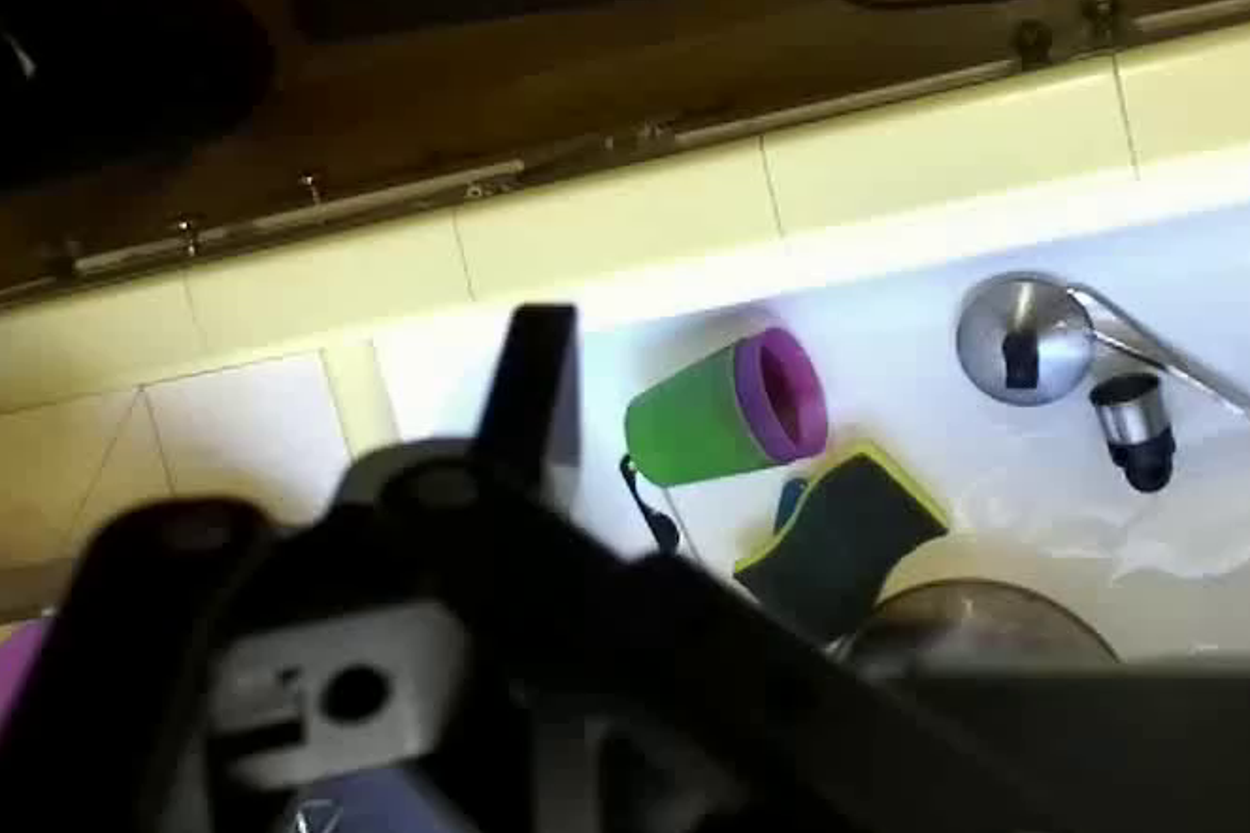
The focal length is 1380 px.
If you guide a person facing the camera toward the sponge by clock directions, with 12 straight ahead, is it closer to 9 o'clock or 3 o'clock?
9 o'clock
If this picture were rotated 90 degrees clockwise, which of the sponge or the green-purple cup would be further left?
The sponge
With x increasing rightward, is the step dx from the image centre to the sponge positive?
Yes
Suppose the image is a map with north at the top. Is the sponge north of the green-purple cup?
No
